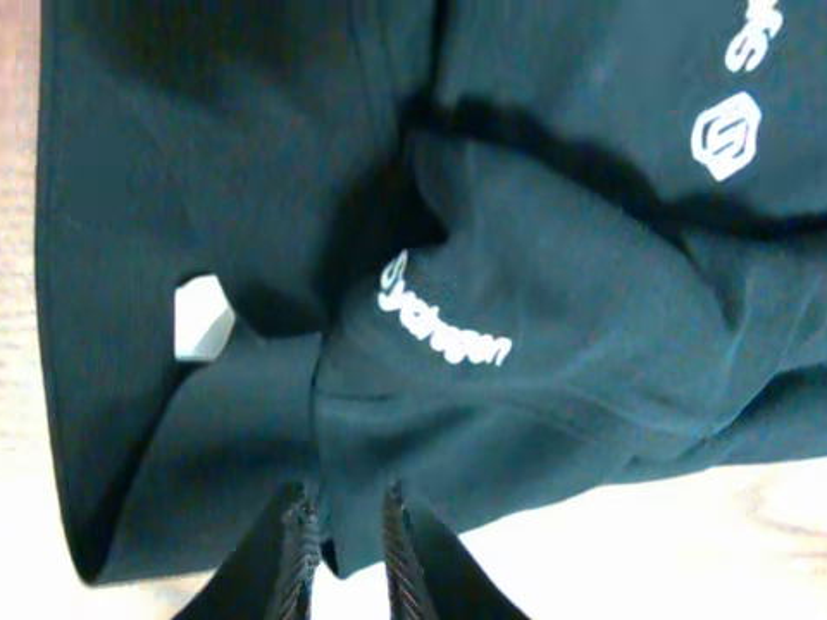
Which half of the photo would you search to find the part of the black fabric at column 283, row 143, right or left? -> left
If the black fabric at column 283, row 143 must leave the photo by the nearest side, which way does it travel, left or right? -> left
